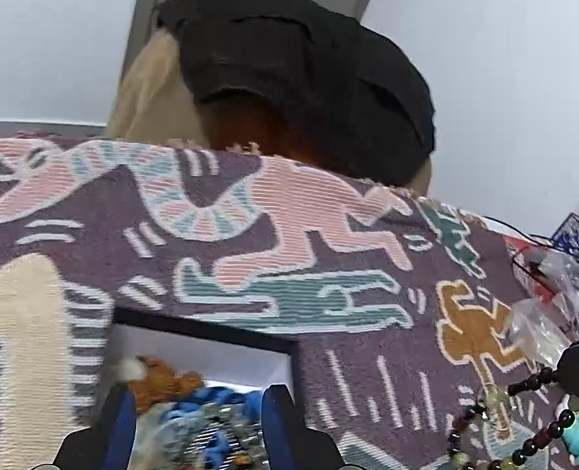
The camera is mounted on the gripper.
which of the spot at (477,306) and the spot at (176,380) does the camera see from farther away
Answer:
The spot at (477,306).
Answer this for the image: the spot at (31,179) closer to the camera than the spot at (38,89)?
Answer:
Yes.
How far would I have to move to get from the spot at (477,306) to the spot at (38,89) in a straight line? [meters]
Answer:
1.604 m.
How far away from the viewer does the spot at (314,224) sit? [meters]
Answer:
0.418 m.
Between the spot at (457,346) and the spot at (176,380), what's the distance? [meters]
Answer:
0.287 m.
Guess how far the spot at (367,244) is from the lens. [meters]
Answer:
0.437 m.
